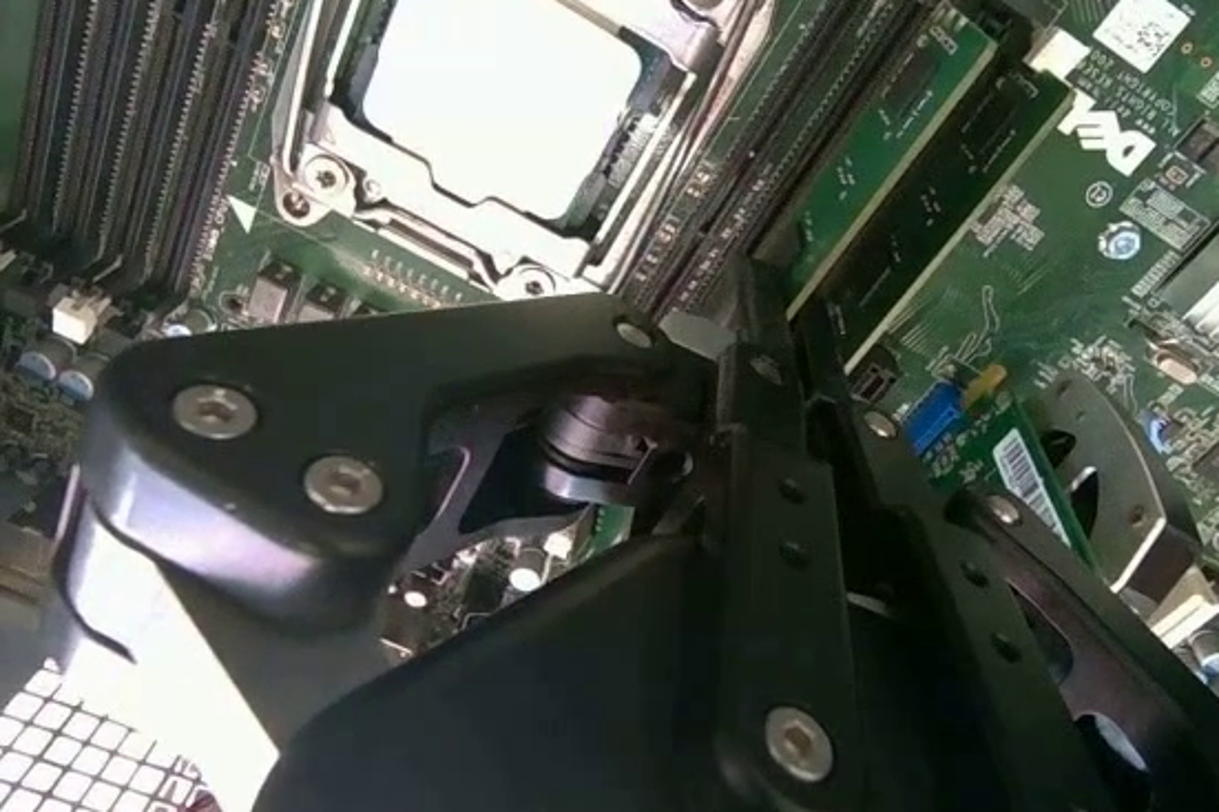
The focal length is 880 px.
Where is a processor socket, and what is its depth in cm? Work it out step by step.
Location: (534, 67)
Edges: (310, 4), (723, 121)
Span in the image = sqrt((723 - 310)^2 + (121 - 4)^2) = 429 px
True span: about 7.8 cm
Depth = focal length * true span / span in the image = 880 * 7.8 / 429 = 16.0 cm
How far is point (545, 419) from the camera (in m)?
0.112
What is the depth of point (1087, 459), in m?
0.152
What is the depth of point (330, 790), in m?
0.055
